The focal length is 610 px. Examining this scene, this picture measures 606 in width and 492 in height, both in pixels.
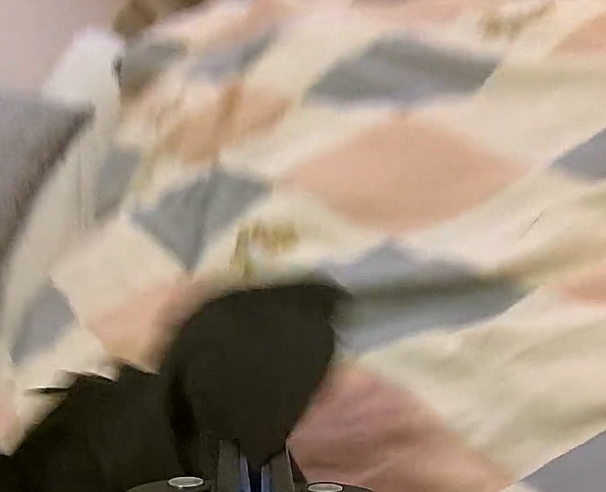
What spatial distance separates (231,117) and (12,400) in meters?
0.410

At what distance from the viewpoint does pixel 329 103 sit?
61.5 cm

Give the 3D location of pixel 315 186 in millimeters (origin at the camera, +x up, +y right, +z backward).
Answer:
(53, 11, -554)

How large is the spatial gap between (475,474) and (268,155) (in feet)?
1.272

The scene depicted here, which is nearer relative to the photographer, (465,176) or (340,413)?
(340,413)

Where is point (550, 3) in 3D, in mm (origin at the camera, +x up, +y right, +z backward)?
(248, 250, -562)

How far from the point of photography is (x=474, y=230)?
0.451 m

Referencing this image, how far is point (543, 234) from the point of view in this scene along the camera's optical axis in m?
0.415

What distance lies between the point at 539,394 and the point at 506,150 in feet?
0.716

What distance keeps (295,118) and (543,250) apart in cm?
31.3

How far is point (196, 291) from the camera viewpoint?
0.574m

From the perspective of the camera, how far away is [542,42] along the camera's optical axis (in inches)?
21.05

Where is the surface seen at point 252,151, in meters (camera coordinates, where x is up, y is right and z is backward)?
(0.098, -0.051, -0.645)

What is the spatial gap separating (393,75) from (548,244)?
0.264 metres

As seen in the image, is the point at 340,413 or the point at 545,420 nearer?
the point at 545,420

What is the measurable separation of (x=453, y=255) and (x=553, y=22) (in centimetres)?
27.8

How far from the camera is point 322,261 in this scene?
497 mm

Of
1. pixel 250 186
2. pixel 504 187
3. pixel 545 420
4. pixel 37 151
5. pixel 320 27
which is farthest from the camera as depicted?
pixel 37 151

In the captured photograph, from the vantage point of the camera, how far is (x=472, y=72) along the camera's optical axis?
0.556 m

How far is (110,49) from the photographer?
115.6 centimetres

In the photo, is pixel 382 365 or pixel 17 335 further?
pixel 17 335

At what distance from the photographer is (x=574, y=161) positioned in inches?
17.29

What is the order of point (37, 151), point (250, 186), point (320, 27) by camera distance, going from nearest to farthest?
point (250, 186)
point (320, 27)
point (37, 151)
